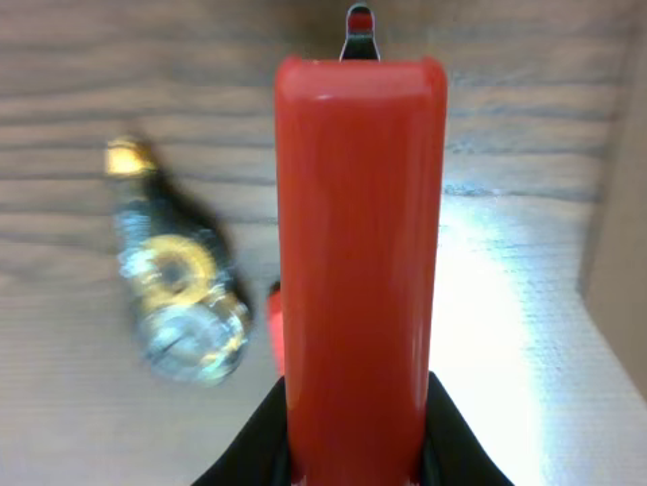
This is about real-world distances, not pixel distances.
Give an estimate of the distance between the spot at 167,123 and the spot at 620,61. 14.1 cm
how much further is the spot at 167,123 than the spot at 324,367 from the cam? 8.8 cm
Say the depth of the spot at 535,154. 13.6 cm
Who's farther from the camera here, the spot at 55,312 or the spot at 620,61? the spot at 55,312
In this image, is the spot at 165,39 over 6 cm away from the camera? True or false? true
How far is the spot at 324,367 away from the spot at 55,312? 17.7 cm
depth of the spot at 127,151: 14.5 cm
